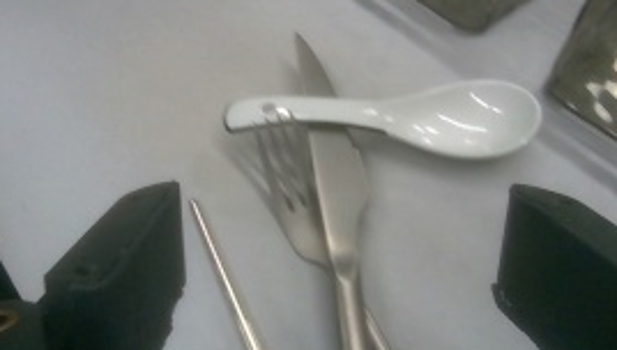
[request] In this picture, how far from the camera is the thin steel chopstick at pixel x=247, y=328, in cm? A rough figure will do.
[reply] 19
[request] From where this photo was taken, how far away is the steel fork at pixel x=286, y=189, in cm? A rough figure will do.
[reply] 22
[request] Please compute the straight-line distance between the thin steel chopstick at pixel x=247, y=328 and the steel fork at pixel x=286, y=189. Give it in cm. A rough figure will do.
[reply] 6
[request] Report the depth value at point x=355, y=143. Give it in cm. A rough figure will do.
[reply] 22
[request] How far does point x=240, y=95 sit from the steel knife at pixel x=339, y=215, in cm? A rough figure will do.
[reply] 9
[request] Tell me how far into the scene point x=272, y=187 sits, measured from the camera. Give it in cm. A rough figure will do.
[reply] 22
